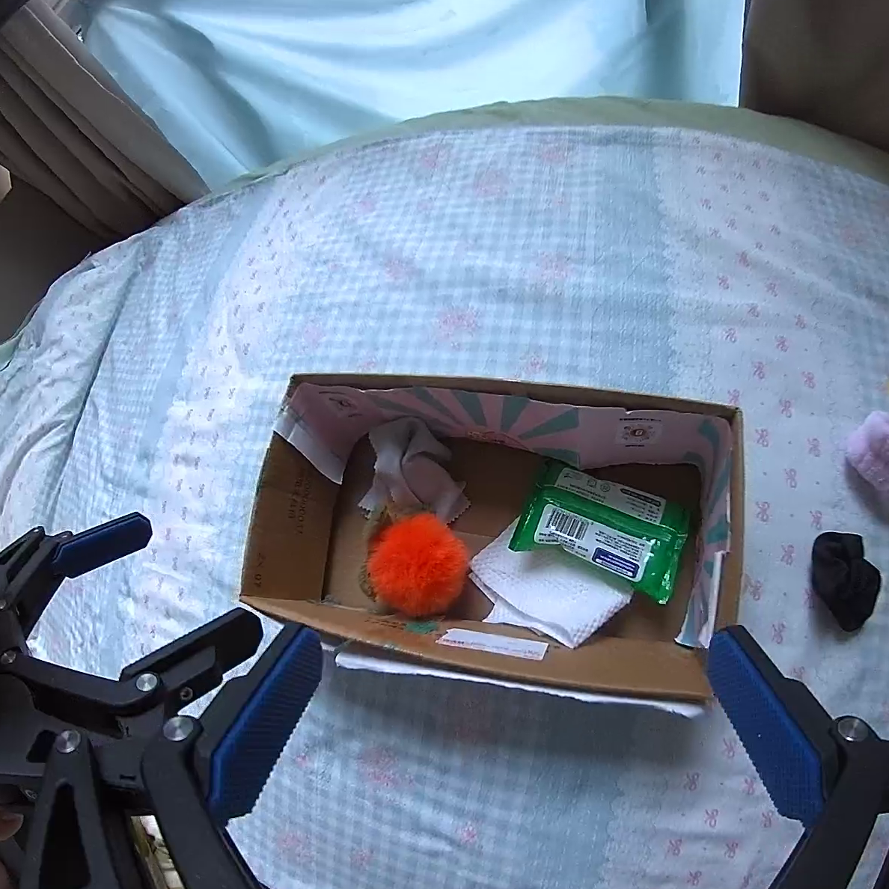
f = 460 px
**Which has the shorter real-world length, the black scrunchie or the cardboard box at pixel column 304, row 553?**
The black scrunchie

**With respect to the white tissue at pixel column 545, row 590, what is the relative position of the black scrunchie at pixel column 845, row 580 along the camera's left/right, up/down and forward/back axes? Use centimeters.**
20.8 cm right; 0.9 cm up; 7.2 cm back

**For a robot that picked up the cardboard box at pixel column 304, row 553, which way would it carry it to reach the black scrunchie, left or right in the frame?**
Right

